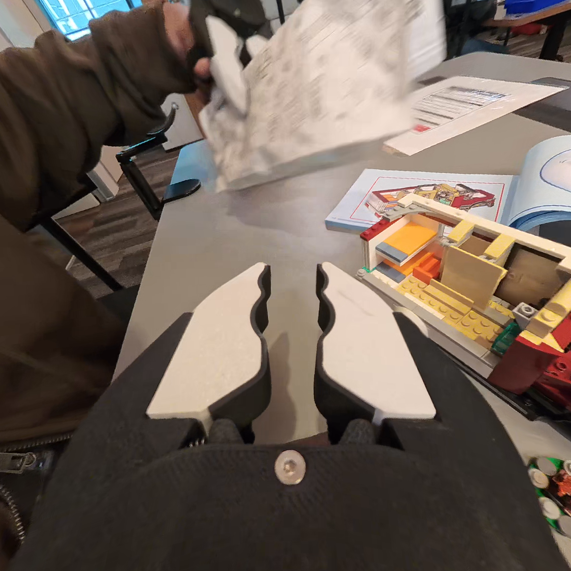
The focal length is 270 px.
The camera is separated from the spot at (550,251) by 14 cm.
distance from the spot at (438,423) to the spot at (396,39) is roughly 22 cm
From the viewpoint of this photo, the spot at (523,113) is 37 cm away.
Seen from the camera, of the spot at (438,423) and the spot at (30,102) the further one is the spot at (30,102).
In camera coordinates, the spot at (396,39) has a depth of 17 cm.
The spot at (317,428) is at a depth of 18 cm.
